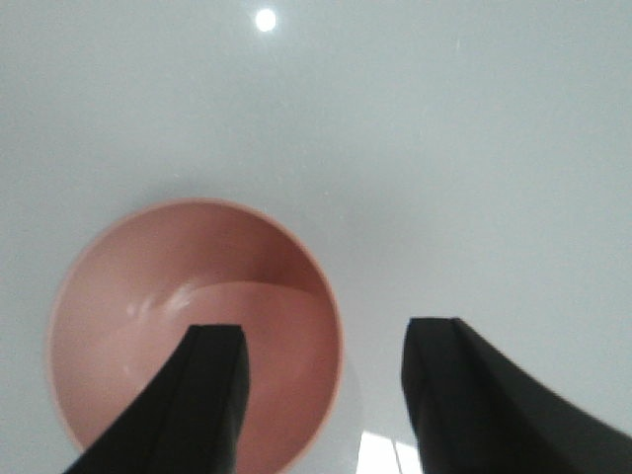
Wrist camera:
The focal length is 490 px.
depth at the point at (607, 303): 27.3 cm
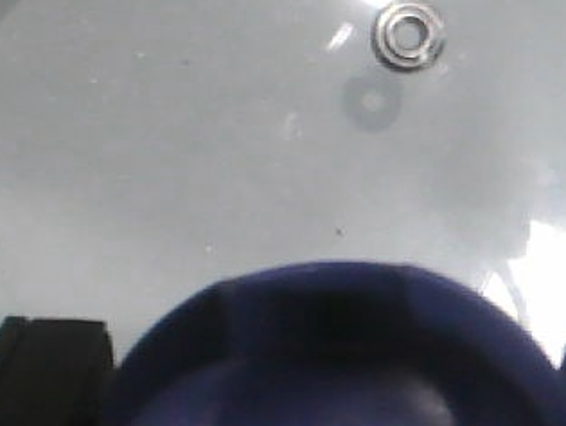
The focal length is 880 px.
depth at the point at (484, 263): 16.5 cm
